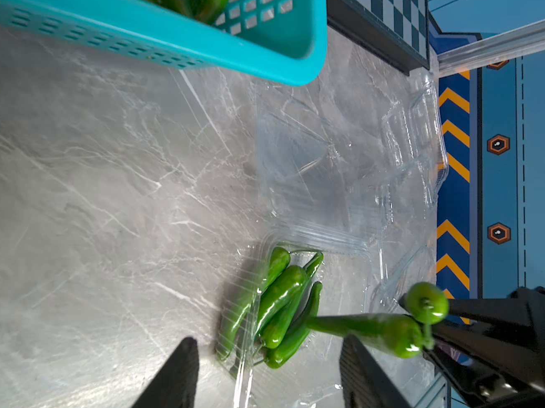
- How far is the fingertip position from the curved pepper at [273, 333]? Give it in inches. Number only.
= 6.8
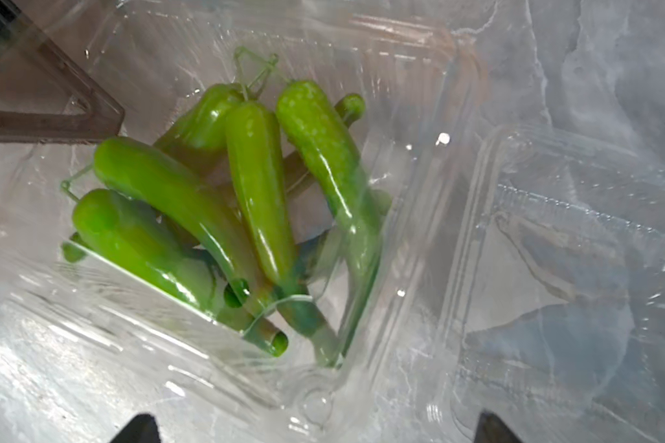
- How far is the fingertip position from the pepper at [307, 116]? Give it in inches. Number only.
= 4.6
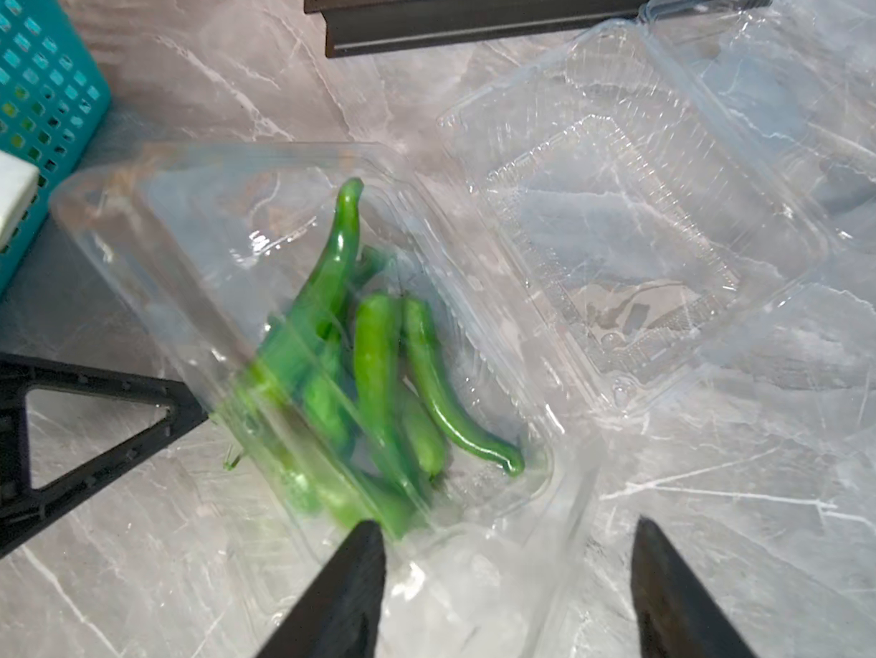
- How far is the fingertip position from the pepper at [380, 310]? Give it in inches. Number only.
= 6.1
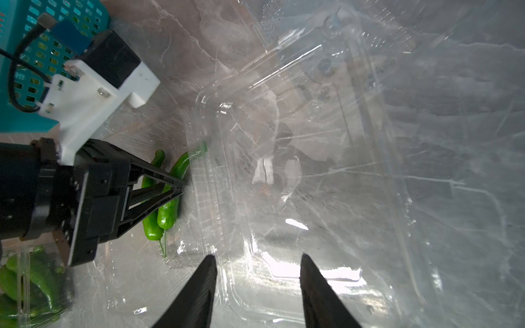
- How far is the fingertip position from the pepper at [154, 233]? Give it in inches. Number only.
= 6.8
